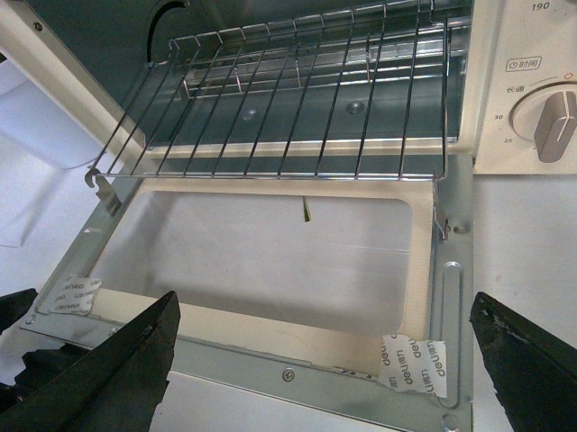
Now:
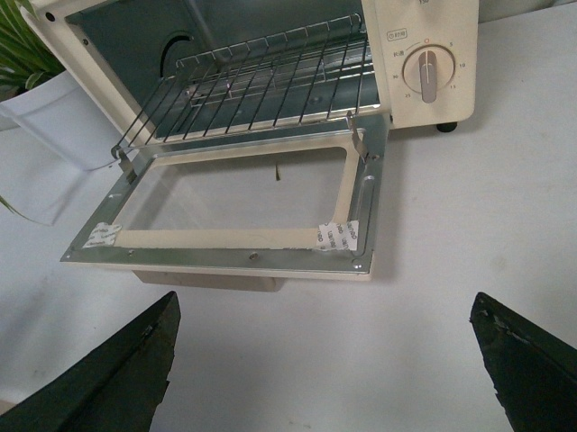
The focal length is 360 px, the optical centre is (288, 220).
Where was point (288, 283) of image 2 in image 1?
hidden
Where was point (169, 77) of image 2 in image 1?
[161, 63]
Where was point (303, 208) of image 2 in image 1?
[342, 269]
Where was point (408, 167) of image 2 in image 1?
[485, 225]
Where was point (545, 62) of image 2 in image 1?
out of view
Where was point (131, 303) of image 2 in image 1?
hidden
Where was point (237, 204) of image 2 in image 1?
[252, 250]
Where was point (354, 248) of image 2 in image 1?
[443, 394]
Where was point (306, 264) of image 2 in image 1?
[369, 407]
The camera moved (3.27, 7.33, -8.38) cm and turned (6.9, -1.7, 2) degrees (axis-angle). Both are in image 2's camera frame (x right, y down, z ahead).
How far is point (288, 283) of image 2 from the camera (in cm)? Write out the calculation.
In image 1: hidden, so can't triangulate
Depth: about 28.0 cm
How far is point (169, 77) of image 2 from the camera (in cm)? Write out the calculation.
In image 1: (161, 63)
Lens distortion: small
With the camera's turn undone = (161, 63) rotated by (-6.9, 1.7, -2) degrees = (174, 118)
Disparity in y = 118 - 77 = 41 px
Pixels from centre = 118 - 220 = -102 px
Depth = (focal length * move down - pixels from centre * move ahead) / disparity = (360 * 7.33 - (-102) * (-8.38)) / 41 = (2638.8 - 854.76) / 41 = 1784.04 / 41 = 43.5 cm
